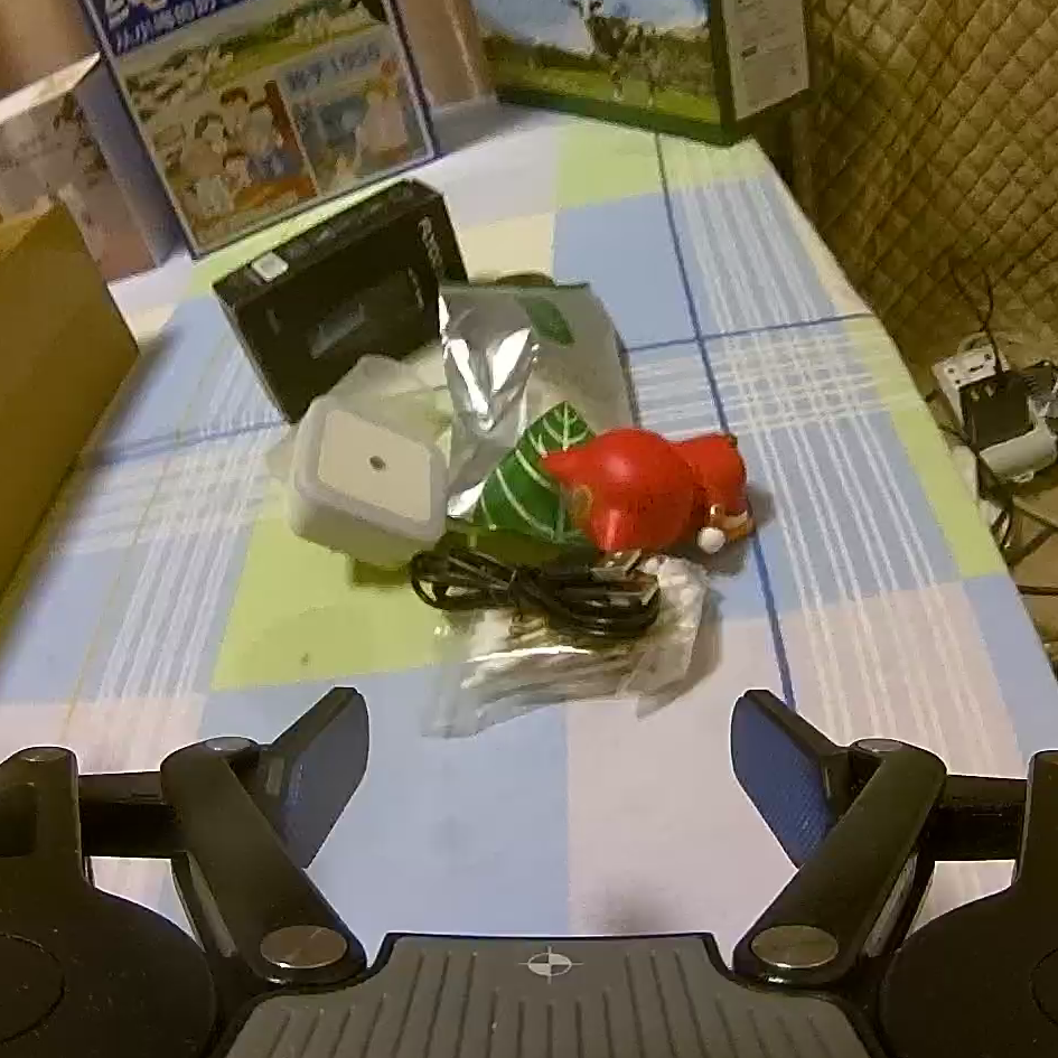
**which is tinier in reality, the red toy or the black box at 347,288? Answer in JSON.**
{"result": "red toy"}

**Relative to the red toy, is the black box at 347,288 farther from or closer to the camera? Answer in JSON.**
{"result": "farther"}

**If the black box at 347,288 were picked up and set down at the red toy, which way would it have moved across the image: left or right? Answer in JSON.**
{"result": "right"}

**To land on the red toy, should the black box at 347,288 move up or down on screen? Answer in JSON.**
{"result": "down"}

